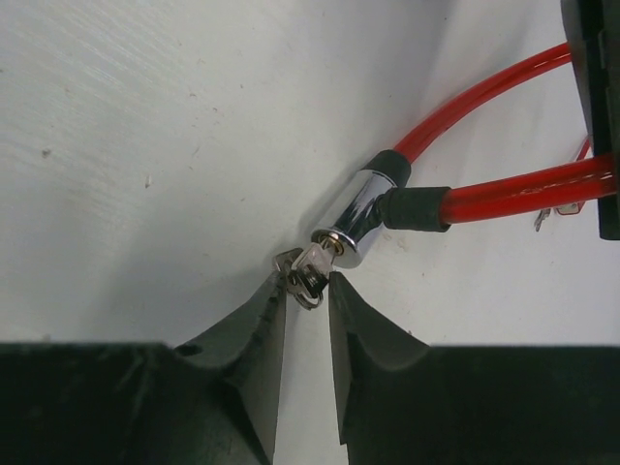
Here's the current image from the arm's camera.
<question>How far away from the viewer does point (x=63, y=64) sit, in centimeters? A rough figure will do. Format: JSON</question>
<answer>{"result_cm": 11}</answer>
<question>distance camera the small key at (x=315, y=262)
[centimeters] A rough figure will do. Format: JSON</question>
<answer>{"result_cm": 15}</answer>
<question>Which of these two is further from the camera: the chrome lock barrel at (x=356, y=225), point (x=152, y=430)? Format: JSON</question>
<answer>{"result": "chrome lock barrel at (x=356, y=225)"}</answer>
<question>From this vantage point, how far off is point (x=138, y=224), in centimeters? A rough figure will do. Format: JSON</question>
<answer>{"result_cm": 13}</answer>
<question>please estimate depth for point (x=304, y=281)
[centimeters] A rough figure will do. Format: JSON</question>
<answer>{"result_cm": 15}</answer>
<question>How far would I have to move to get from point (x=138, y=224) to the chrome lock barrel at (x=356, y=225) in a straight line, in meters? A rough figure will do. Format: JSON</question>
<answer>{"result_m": 0.08}</answer>
